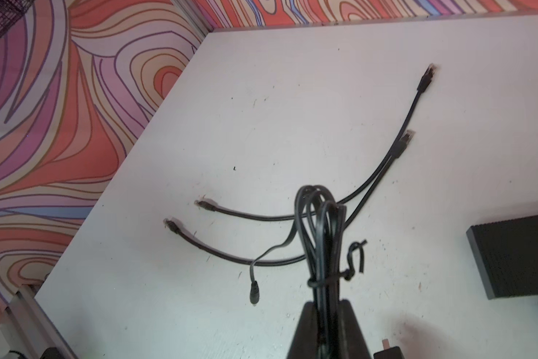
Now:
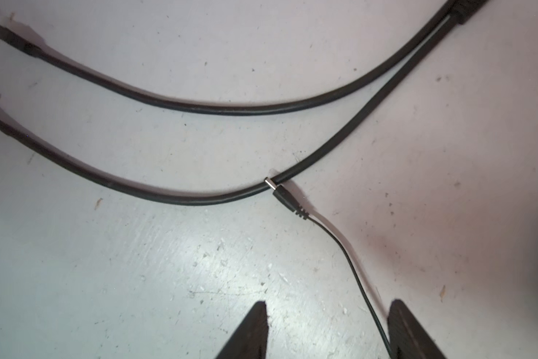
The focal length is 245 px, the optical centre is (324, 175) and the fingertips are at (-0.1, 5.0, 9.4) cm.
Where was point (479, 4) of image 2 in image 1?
[401, 150]
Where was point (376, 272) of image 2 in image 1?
[383, 282]
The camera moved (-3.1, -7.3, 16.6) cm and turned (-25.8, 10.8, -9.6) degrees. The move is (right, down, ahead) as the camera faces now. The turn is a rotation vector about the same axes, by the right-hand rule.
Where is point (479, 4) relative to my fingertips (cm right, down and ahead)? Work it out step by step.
Match in image 1: (401, 150)
Lens distortion: small
Corrected for the turn = (401, 150) rotated by (25.8, -10.8, 9.6) degrees = (373, 40)
Shift in x = 373 - 479 = -106 px
Pixels from centre = 373 - 324 = 49 px
Depth = (focal length * move right - pixels from centre * move ahead) / shift = (245 * (-3.1) - 49 * 16.6) / (-106) = (-759.5 - 813.4) / (-106) = -1572.9 / (-106) = 14.8 cm
Right of the camera ~ 9.5 cm
Down from the camera ~ -9.7 cm
Offset = (right, down, depth) - fingertips = (9.5, -9.7, 14.8) - (-0.1, 5.0, 9.4) = (9.6, -14.7, 5.4) cm
Would the fingertips close on that exact spot? no
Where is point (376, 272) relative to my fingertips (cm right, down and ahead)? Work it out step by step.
Match in image 1: (383, 282)
Lens distortion: small
Corrected for the turn = (383, 282) rotated by (25.8, -10.8, 9.6) degrees = (324, 168)
Shift in y = 168 - 272 = -104 px
Pixels from centre = 168 - 175 = -7 px
Depth = (focal length * move down - pixels from centre * move ahead) / shift = (245 * (-7.3) - (-7) * 16.6) / (-104) = (-1788.5 - (-116.2)) / (-104) = -1672.3 / (-104) = 16.1 cm
Right of the camera ~ 3.5 cm
Down from the camera ~ 6.0 cm
Offset = (right, down, depth) - fingertips = (3.5, 6.0, 16.1) - (-0.1, 5.0, 9.4) = (3.6, 1.0, 6.7) cm
Would the fingertips close on that exact spot? no
